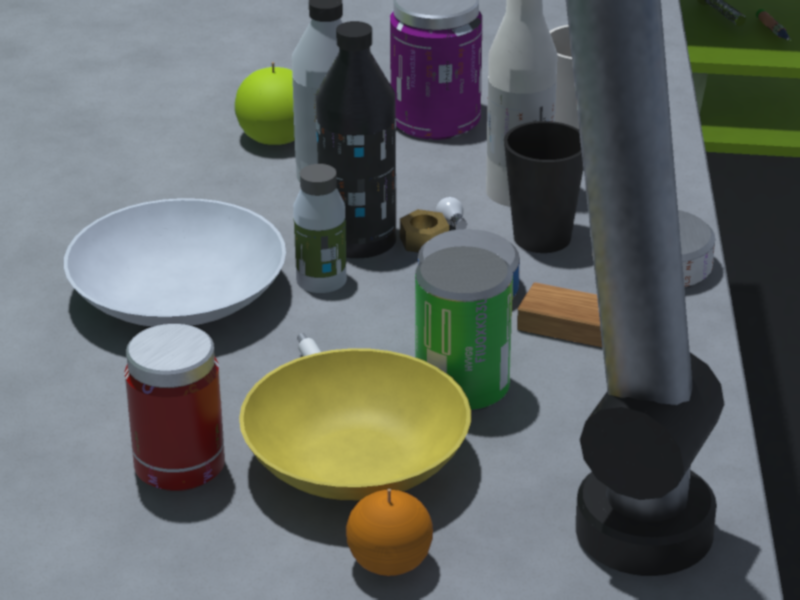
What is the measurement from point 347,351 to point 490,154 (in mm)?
327

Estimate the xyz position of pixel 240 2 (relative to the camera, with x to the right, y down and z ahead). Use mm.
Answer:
(-172, -320, 2189)

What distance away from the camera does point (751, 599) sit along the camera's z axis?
1391 millimetres

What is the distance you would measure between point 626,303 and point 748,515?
0.24 meters

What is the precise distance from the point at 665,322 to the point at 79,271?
0.57 metres

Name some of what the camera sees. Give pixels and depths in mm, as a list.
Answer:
- jar [436, 66]: 1883 mm

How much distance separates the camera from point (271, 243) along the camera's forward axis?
1.72 m

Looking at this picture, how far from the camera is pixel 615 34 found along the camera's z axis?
1.22 m

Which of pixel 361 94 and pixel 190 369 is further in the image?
pixel 361 94

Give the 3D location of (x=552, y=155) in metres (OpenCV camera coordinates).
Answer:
(0.133, -0.126, 1.770)

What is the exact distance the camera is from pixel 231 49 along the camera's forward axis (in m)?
2.10

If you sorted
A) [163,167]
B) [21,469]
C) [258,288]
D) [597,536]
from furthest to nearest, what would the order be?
[163,167]
[258,288]
[21,469]
[597,536]

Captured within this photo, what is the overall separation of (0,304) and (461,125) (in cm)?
48.2

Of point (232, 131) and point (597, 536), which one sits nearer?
point (597, 536)

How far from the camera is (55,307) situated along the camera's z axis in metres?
1.70

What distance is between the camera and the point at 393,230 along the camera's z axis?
5.791 ft

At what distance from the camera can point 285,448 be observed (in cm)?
152.0

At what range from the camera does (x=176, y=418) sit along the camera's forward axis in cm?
144.9
